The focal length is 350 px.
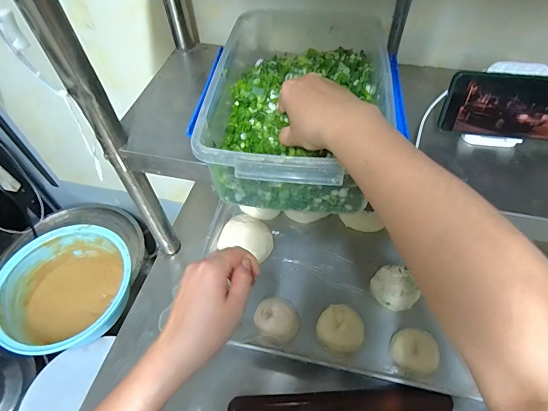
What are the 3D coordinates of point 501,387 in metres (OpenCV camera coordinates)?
(0.119, 0.096, 0.184)

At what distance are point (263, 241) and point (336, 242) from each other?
5.91 inches

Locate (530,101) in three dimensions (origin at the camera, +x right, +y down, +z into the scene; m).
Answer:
(0.310, -0.125, 0.425)

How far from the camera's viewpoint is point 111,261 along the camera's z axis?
118.0 cm

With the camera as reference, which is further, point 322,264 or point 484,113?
point 322,264

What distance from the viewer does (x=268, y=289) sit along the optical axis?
0.663 metres

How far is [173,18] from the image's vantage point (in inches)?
23.17

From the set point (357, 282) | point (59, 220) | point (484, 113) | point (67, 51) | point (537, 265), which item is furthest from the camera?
point (59, 220)

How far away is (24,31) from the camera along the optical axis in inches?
14.14

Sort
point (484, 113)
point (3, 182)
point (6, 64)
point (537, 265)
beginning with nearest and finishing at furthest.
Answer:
point (537, 265), point (484, 113), point (6, 64), point (3, 182)

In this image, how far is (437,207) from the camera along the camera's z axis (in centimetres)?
22.0

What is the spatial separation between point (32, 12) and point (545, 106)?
22.41 inches

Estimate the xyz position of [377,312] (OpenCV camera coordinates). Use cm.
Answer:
(18.2, 19.0, 62.1)

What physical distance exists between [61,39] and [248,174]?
234 millimetres

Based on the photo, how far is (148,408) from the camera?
29.5cm

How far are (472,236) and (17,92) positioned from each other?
3.590 ft

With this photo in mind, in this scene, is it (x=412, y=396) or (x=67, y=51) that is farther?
(x=412, y=396)

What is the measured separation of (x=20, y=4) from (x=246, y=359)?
54.9cm

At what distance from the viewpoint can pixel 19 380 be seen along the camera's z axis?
103.1cm

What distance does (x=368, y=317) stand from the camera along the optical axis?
62.7 cm

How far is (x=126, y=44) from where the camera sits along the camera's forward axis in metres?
0.759

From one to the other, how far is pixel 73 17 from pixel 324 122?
0.611m
